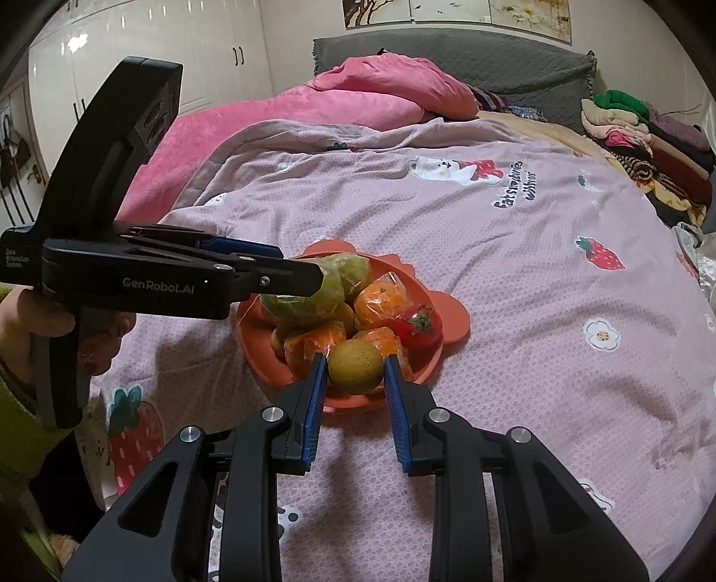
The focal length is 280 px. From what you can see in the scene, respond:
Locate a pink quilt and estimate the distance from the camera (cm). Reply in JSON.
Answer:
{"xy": [380, 89], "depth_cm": 68.1}

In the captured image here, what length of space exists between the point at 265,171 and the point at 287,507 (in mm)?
454

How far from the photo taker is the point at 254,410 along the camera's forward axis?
15.9 cm

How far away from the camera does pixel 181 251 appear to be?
3.63 inches

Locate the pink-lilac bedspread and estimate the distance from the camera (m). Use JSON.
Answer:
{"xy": [514, 268], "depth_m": 0.211}

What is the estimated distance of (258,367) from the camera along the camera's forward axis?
16.5cm

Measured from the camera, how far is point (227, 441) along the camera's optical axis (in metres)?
0.066

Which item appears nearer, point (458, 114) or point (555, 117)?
point (458, 114)

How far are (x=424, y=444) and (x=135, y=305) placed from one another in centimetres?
10.2

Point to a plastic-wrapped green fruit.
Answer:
(304, 300)

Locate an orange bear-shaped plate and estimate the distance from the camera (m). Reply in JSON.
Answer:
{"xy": [452, 322], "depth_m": 0.173}

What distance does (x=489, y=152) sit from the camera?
464 mm

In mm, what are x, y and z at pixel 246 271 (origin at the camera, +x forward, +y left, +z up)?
(113, 47, 10)

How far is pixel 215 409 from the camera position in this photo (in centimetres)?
15.9

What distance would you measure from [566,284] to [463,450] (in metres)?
0.205

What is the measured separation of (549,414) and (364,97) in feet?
2.387

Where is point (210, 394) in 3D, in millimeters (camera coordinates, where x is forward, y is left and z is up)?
(166, 102, -70)

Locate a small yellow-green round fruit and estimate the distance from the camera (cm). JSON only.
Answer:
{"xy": [355, 367], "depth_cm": 11.2}

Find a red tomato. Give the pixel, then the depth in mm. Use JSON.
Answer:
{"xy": [418, 327], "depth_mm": 153}

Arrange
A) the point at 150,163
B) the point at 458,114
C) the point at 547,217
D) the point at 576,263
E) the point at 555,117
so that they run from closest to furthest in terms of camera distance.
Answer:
the point at 576,263, the point at 547,217, the point at 150,163, the point at 458,114, the point at 555,117

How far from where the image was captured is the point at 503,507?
0.048 meters

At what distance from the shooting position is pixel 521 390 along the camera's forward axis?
0.448ft
